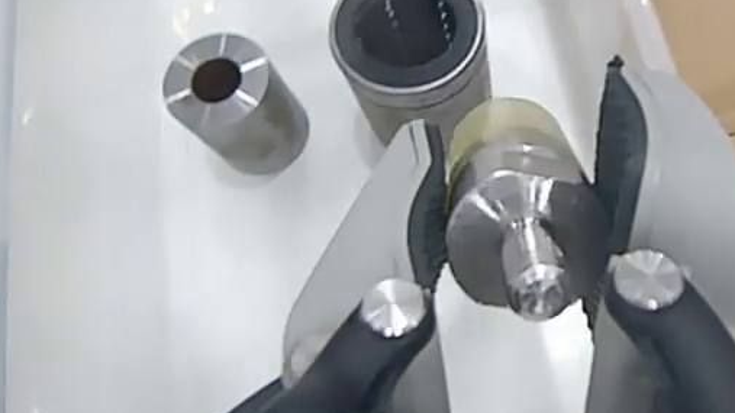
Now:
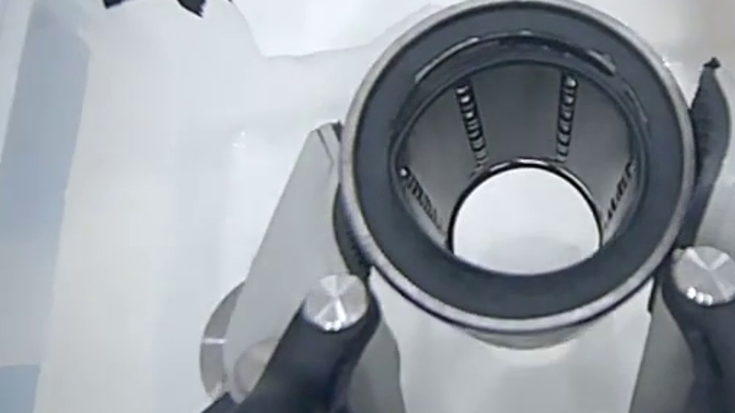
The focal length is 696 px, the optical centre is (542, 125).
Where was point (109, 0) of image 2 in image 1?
out of view
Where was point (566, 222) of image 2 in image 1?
hidden
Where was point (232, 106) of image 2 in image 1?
out of view
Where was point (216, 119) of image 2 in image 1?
out of view
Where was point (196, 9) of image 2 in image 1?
out of view
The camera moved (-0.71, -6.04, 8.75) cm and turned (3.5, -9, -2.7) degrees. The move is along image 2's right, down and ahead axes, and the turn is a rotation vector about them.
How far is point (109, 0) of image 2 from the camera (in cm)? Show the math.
In image 1: out of view, so can't triangulate
Depth by eye: about 19.1 cm
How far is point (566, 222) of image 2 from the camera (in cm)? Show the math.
In image 1: hidden, so can't triangulate
Depth by eye: about 22.9 cm
